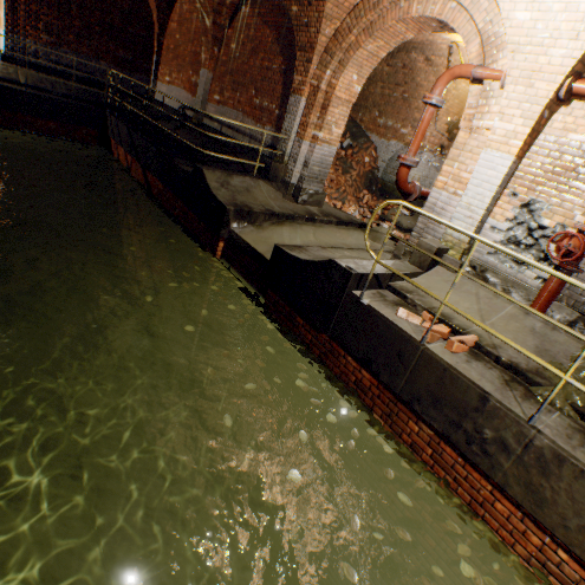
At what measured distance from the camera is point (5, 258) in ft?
39.6

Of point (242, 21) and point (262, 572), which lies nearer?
point (262, 572)

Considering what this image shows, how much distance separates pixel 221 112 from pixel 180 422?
9041 mm

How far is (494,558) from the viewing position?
12.6 ft

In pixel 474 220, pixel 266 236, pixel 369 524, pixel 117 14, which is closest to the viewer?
pixel 369 524

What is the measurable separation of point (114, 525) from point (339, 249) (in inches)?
241

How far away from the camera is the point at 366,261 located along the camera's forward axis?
18.3 feet

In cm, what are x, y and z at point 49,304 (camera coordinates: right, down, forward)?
(-708, 34, 1088)

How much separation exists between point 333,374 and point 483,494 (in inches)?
86.7

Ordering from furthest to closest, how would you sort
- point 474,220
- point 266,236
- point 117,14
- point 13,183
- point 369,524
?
point 117,14
point 13,183
point 266,236
point 474,220
point 369,524

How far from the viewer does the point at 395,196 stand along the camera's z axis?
12905 millimetres

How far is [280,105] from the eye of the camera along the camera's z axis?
31.0ft

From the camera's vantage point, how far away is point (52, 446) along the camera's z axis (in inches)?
290

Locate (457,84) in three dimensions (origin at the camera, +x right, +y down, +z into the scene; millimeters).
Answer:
(4639, -5854, 10603)

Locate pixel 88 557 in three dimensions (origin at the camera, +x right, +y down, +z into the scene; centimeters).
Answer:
(-323, 416, 598)

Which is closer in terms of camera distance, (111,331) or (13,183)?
(111,331)

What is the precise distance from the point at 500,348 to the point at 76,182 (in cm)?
1443

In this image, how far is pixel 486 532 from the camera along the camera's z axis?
383 centimetres

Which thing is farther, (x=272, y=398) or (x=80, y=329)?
(x=80, y=329)

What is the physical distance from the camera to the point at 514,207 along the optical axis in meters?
5.59

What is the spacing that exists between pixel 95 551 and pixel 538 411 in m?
6.72

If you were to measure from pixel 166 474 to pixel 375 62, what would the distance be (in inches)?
370

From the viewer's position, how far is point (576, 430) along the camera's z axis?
3.71 m
